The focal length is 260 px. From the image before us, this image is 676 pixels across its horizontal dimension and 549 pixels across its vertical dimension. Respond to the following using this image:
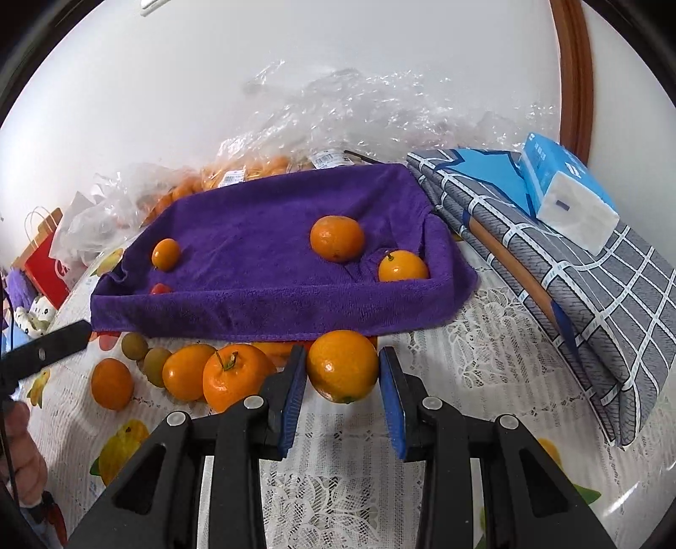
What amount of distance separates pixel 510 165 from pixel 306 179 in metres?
0.264

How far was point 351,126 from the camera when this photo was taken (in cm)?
34.8

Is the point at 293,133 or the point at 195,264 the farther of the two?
the point at 293,133

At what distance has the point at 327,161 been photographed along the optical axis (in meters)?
0.327

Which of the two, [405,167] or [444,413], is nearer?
[444,413]

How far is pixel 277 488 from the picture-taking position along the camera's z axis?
0.320 ft

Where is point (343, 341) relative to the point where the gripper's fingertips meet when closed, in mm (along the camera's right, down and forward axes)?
(-1, -13, -16)

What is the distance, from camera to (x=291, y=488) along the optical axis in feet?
0.320

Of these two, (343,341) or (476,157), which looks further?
(476,157)

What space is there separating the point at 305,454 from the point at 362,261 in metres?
0.139

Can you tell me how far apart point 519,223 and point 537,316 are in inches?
2.64

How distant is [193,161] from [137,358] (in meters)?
0.447

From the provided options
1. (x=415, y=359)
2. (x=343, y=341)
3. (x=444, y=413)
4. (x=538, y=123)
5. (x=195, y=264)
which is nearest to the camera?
(x=444, y=413)

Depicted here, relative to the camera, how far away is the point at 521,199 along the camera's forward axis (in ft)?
0.682

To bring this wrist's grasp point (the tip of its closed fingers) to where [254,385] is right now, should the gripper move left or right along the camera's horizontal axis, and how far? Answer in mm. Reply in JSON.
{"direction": "left", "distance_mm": 44}

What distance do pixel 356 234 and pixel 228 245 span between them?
14.4cm

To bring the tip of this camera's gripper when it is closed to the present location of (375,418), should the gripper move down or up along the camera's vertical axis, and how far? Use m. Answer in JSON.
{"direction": "down", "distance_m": 0.032}

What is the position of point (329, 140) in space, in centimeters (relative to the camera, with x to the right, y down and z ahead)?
(-2.0, -22.0, 34.5)

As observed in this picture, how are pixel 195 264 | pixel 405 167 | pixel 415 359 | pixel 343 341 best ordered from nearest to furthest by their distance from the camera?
pixel 343 341 → pixel 415 359 → pixel 195 264 → pixel 405 167

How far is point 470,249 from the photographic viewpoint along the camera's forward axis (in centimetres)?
20.9

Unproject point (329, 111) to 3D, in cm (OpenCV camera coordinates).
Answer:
(-2.2, -28.2, 34.8)

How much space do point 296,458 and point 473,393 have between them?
10.1cm

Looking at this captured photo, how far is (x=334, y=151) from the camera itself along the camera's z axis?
334 millimetres

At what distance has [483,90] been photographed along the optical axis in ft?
1.030

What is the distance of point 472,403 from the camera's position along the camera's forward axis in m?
0.118

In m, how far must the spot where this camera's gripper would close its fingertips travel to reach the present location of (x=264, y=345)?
0.063

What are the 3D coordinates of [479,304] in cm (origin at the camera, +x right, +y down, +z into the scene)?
(9.6, 1.2, 16.5)
